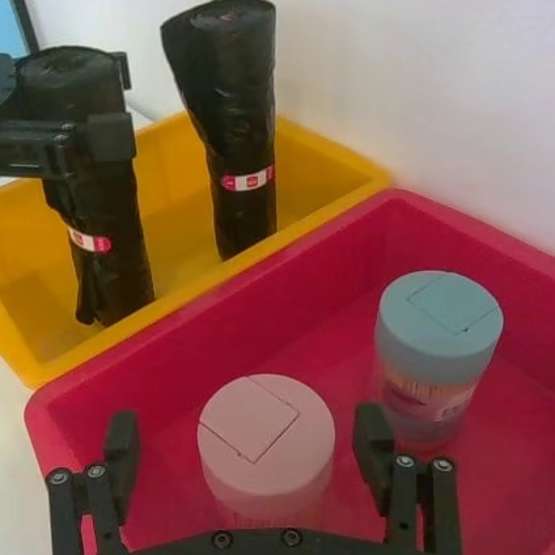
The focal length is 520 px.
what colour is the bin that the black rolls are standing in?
yellow

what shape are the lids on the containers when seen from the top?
round

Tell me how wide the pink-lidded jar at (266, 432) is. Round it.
5 centimeters

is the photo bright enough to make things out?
yes, it's well lit, though the image looks a little soft.

